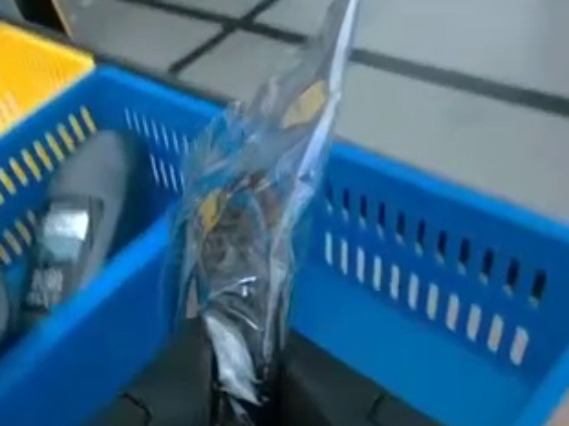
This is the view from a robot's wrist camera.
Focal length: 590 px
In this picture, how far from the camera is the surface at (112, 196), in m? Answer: 0.234
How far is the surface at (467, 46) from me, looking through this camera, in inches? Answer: 72.8
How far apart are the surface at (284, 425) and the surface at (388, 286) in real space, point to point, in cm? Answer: 13.8
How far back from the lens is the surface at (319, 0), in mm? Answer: 2217
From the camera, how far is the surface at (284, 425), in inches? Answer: 3.3
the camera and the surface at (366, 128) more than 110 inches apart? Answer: no
